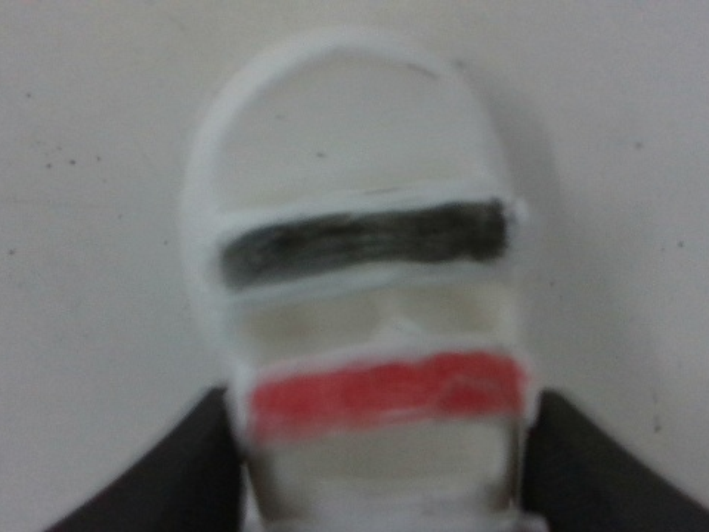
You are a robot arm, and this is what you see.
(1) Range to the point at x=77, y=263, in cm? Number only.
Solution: 12.4
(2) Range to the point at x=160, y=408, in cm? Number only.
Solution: 13.4
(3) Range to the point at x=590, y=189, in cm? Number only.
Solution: 13.3
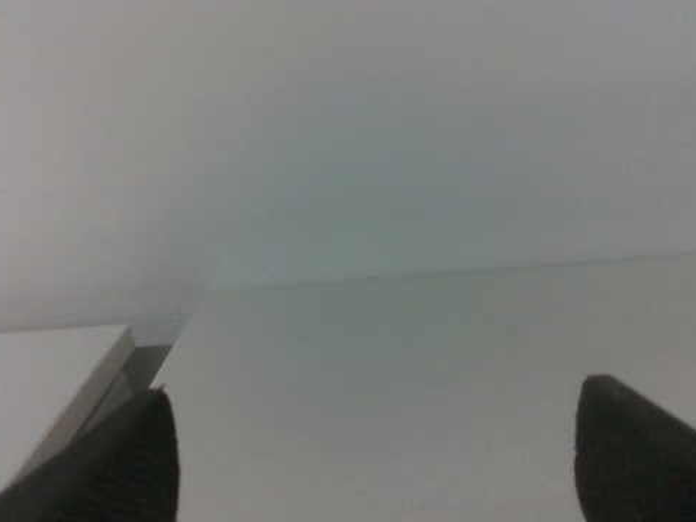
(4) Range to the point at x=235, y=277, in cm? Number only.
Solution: 67.8
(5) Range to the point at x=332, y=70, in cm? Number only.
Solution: 58.8
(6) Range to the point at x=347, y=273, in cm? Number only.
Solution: 67.0
